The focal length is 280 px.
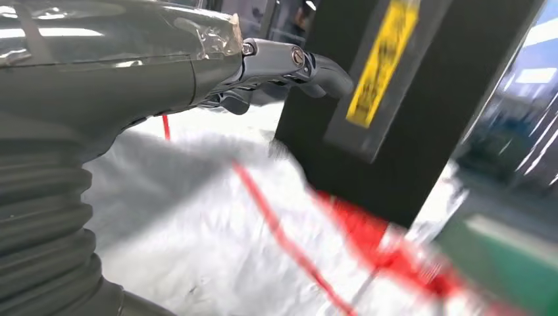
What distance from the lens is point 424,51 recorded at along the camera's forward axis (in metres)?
0.214

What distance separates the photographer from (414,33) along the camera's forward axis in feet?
0.697

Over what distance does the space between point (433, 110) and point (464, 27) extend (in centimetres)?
6.2

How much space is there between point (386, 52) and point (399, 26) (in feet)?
0.067

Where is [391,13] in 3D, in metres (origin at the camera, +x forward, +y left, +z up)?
(0.213, -0.084, 0.111)

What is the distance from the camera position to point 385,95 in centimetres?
23.2

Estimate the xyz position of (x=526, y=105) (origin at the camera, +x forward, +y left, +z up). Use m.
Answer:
(1.795, -1.575, 0.348)

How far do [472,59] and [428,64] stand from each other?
29 millimetres

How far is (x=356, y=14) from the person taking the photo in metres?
0.221

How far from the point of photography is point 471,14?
19.8 cm

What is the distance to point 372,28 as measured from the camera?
221 mm

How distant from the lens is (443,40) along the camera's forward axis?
0.208 metres

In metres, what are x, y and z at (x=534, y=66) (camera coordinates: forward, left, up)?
(1.723, -1.563, 0.573)

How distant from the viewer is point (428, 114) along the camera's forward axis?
0.227m

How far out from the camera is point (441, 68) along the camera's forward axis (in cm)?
21.4
